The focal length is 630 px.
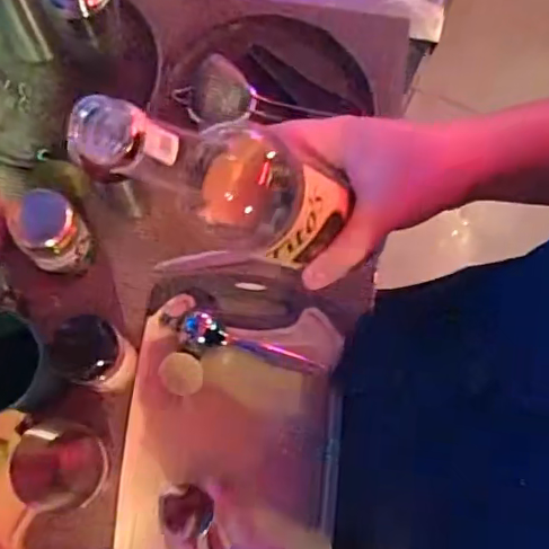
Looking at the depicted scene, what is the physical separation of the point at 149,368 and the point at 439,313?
1.091 feet

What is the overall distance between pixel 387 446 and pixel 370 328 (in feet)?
0.440

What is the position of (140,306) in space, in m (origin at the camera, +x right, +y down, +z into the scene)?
(-0.160, 0.038, 0.743)

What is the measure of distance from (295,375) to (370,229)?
12.47 inches

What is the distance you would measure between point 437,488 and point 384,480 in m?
0.053

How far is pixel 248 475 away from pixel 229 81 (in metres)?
0.478

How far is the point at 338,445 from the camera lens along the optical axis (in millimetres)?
669

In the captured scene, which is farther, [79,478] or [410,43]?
[410,43]

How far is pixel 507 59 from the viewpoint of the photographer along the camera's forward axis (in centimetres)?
201.1

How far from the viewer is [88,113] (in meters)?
0.277

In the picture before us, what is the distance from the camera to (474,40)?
1.997 metres

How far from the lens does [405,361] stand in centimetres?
69.8

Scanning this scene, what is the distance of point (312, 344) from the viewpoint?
0.719m

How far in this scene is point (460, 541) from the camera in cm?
59.9

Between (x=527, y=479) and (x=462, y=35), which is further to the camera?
(x=462, y=35)

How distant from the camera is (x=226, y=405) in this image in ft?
2.251

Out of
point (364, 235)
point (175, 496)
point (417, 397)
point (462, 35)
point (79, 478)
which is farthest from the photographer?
point (462, 35)

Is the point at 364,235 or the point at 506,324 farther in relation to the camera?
the point at 506,324

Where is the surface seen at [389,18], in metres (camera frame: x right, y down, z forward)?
(0.157, -0.350, 0.888)

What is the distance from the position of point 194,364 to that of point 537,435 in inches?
14.35

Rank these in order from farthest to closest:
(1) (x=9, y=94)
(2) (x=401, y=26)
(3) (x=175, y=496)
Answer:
(2) (x=401, y=26) → (1) (x=9, y=94) → (3) (x=175, y=496)

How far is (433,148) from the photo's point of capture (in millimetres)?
418

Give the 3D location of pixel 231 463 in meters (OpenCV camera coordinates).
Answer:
(-0.046, 0.204, 0.664)
